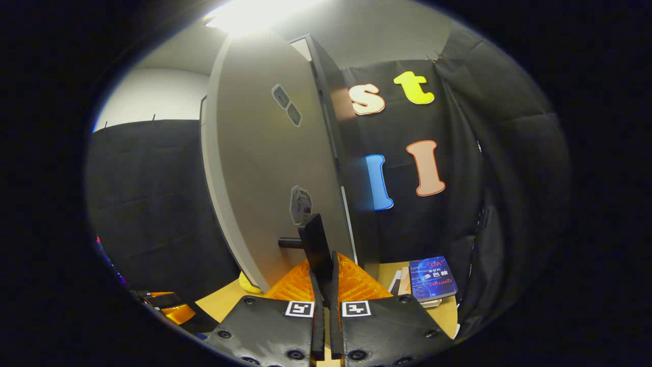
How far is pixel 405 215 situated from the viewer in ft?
2.424

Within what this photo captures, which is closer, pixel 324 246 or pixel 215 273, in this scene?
pixel 324 246

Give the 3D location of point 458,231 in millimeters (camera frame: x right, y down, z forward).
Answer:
(692, 259, 624)

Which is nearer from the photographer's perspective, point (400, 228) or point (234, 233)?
point (234, 233)

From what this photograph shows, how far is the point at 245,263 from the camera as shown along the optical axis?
0.083 metres

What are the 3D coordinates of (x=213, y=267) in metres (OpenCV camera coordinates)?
(-0.700, 0.557, 0.710)

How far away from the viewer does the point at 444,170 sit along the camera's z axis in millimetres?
641

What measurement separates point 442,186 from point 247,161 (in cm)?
83.1

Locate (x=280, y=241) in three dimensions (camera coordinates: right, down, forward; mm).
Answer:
(-33, 44, 107)

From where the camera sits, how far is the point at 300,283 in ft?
0.288

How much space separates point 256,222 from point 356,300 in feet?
0.261

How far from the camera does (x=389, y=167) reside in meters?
0.731

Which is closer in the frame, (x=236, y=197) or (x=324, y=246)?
(x=236, y=197)

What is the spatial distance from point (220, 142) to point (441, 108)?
0.938m

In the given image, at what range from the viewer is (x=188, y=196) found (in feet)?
2.156

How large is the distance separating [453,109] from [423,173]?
438 mm

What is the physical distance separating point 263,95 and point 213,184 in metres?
0.091

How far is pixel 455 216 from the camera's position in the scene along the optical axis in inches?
25.06

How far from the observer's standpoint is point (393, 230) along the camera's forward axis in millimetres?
770

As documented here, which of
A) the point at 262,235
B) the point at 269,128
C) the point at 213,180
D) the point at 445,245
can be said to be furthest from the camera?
the point at 445,245

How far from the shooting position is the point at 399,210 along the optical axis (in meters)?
0.746

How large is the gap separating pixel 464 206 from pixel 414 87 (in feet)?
2.435

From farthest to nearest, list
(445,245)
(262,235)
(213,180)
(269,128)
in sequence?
1. (445,245)
2. (269,128)
3. (262,235)
4. (213,180)
